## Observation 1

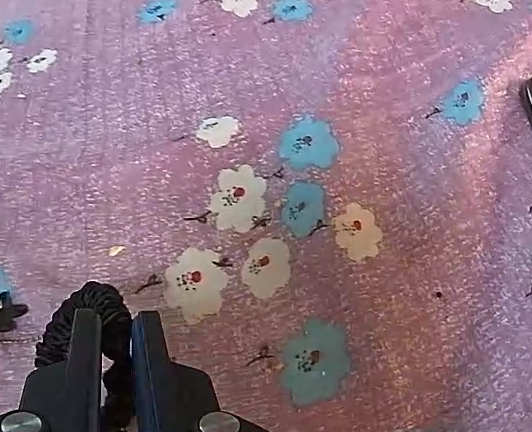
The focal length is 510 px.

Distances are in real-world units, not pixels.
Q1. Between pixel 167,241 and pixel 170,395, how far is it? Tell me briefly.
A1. Close to 102 millimeters.

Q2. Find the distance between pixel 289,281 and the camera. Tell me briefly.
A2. It's about 172 millimeters away.

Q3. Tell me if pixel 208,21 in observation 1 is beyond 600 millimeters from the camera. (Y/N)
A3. N

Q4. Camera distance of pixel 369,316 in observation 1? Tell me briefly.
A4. About 162 millimeters from the camera.

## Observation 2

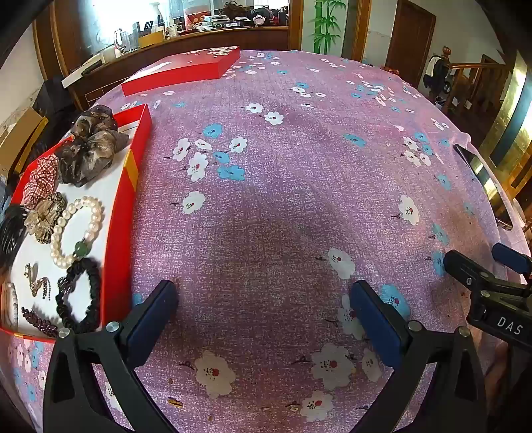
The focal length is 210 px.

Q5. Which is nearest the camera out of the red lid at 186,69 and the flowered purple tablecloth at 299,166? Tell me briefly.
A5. The flowered purple tablecloth is in front.

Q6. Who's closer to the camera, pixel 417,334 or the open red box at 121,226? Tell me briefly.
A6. Pixel 417,334, it seems.

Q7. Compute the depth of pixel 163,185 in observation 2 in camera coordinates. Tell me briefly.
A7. Close to 154 millimeters.

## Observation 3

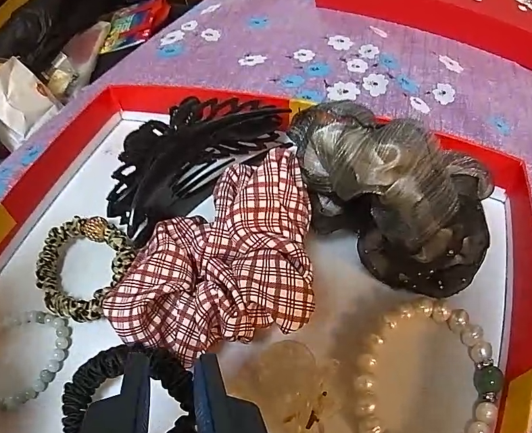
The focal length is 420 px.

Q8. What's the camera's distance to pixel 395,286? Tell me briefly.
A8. I'd estimate 170 millimeters.

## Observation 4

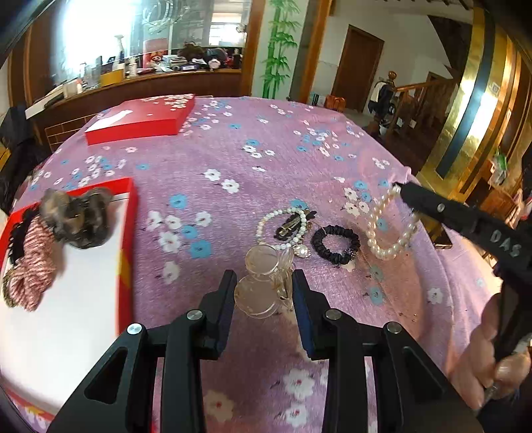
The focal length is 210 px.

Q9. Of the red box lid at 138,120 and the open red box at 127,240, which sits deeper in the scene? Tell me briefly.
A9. Probably the red box lid.

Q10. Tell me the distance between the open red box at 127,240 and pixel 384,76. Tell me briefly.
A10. approx 5274 millimeters

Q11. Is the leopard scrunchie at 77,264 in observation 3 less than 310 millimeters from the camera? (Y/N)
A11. Y

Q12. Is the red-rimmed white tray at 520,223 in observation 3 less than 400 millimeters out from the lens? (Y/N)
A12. Y

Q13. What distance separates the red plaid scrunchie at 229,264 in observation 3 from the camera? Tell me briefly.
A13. 150 millimeters, roughly.

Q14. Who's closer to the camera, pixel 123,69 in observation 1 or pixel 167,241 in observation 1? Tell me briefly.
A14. I'd say pixel 167,241 in observation 1.

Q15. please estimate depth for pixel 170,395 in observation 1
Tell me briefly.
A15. I'd say 89 millimeters.

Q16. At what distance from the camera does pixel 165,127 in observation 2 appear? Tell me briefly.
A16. Somewhere near 207 millimeters.

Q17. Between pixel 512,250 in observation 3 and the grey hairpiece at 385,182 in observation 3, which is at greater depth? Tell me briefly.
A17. pixel 512,250 in observation 3

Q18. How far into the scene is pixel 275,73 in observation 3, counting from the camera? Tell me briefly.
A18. 308 millimeters.

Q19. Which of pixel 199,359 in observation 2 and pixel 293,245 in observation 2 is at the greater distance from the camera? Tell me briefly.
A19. That would be pixel 293,245 in observation 2.

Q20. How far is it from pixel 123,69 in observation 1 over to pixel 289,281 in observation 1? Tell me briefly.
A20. It comes to 143 millimeters.

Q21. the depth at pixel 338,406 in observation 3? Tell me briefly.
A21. About 142 millimeters.

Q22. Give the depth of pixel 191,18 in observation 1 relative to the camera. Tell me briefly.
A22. I'd say 256 millimeters.

